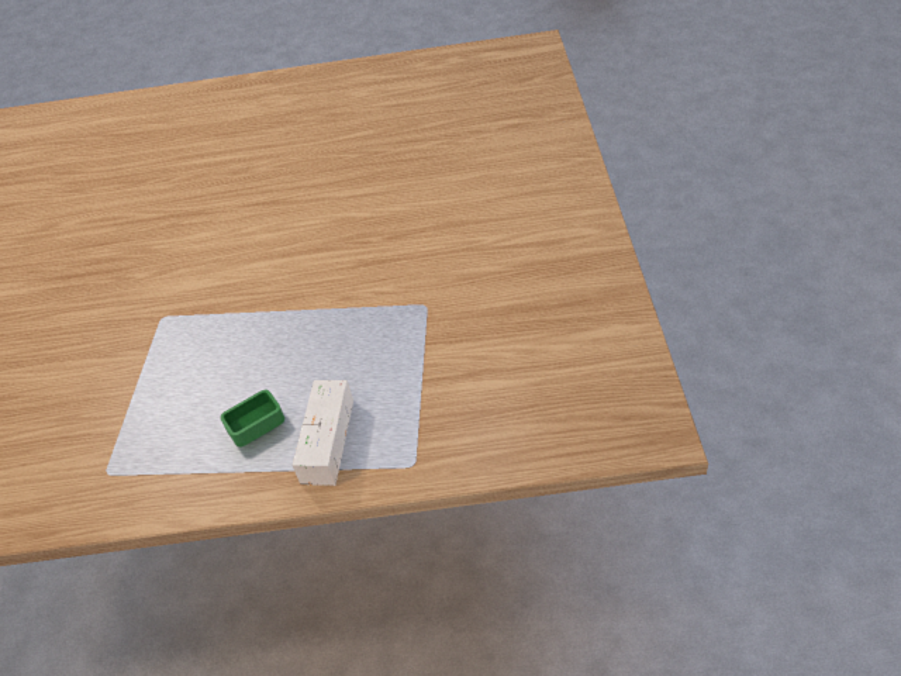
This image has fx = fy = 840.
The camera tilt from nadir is 42°.
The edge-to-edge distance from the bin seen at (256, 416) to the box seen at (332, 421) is 4.6 cm.
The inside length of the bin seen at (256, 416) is 6.9 cm.
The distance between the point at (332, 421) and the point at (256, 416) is 14.1 cm.
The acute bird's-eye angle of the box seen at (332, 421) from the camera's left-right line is 85°.
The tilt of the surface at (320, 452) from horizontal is 0°.
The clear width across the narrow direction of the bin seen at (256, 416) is 4.0 cm.
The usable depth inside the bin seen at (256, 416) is 2.4 cm.
